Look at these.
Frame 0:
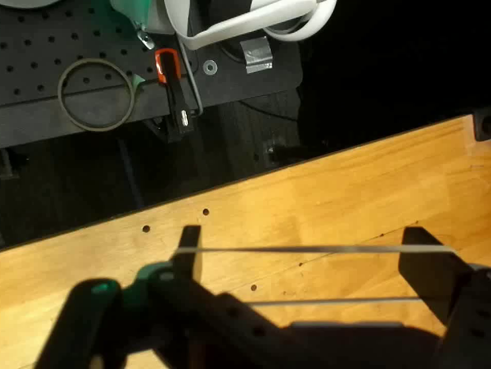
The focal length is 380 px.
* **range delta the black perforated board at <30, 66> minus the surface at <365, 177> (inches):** -6
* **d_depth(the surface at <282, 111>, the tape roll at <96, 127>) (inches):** 37
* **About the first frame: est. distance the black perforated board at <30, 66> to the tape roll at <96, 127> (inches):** 4
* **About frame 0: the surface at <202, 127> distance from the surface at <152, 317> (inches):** 48
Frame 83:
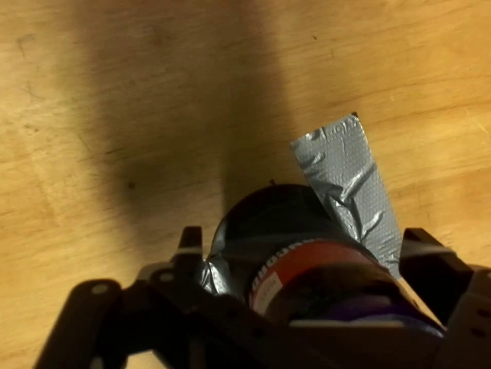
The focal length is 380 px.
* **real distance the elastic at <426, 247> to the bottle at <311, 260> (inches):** 2
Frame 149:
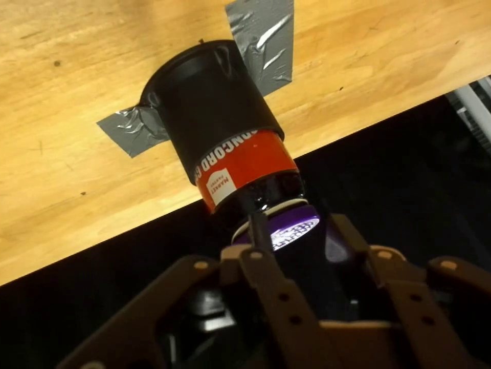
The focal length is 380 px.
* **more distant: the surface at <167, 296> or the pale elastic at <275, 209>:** pale elastic at <275, 209>
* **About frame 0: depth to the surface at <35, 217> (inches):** 45
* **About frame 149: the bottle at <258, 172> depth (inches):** 9
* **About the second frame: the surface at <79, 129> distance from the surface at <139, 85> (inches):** 2
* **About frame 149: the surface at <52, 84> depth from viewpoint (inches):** 9
